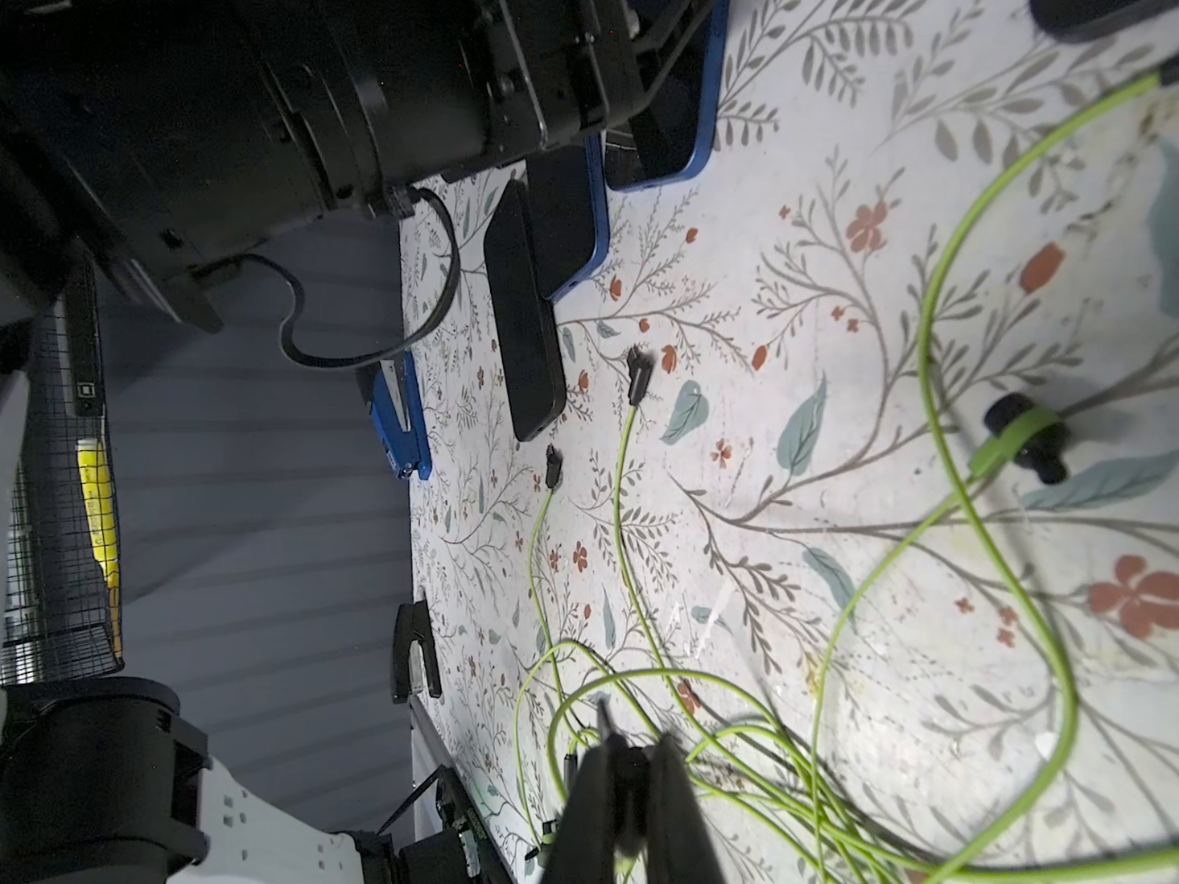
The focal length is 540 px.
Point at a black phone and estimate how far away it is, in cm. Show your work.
Position in the image: (525, 314)
Edges: (503, 191), (543, 428)
Size in the image = √((543 − 503)² + (428 − 191)²) = 240 px
Physical size ≈ 14.8 cm
Distance from the camera = focal length × physical size / size in the image = 540 × 14.8 / 240 = 33.3 cm
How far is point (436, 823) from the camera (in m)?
0.636
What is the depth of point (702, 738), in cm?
22.8
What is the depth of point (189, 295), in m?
0.152
